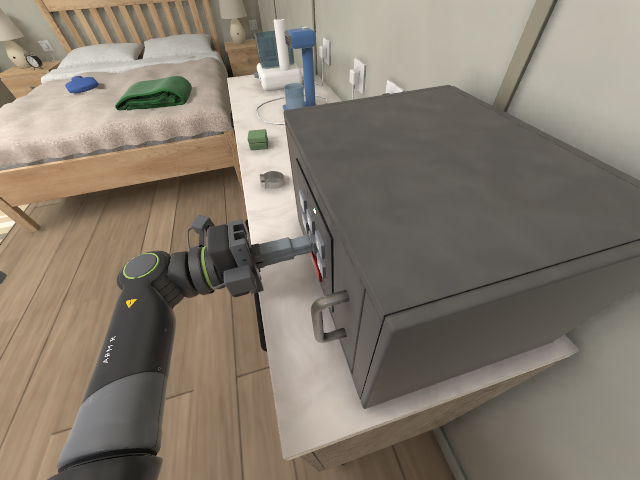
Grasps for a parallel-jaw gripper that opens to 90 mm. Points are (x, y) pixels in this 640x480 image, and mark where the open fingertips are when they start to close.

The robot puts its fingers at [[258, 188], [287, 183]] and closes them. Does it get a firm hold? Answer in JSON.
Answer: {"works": true}

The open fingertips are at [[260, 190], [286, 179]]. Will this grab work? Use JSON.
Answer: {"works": false, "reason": "blocked"}

